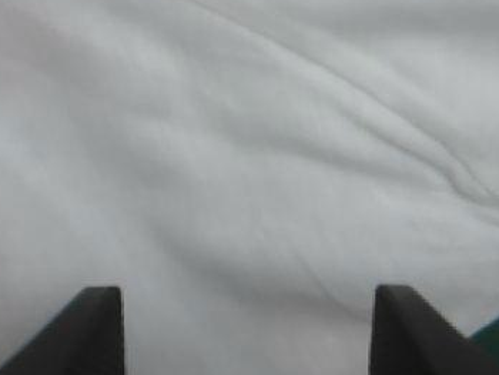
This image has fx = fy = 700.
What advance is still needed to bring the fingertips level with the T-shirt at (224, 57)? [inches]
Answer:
1.8 inches
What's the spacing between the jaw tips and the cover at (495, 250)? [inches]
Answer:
2.7 inches
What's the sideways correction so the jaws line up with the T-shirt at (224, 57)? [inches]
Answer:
0.2 inches to the left
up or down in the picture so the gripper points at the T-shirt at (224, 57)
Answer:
up
